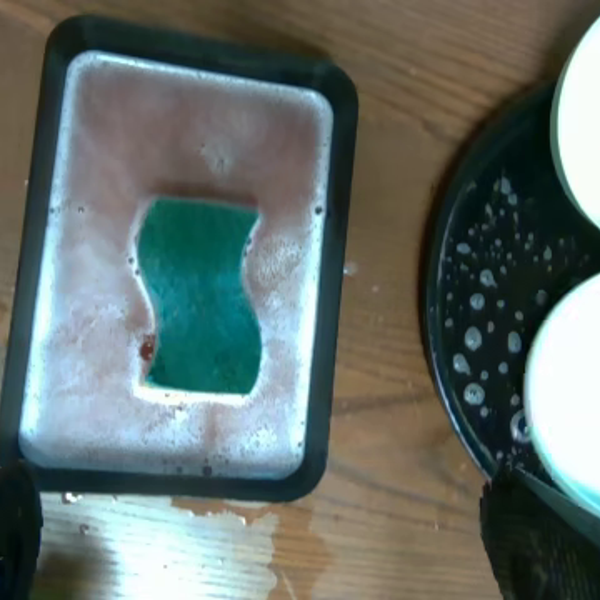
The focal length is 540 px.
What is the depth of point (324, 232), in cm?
35.6
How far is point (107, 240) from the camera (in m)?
0.331
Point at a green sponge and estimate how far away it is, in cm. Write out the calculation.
Location: (194, 242)
Edges: (196, 201), (201, 391)
Apparent size = sqrt((201 - 196)^2 + (391 - 201)^2) = 190 px
Actual size ≈ 11.9 cm
Distance from the camera = focal length * actual size / apparent size = 540 * 11.9 / 190 = 33.8 cm
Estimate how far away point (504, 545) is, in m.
0.088
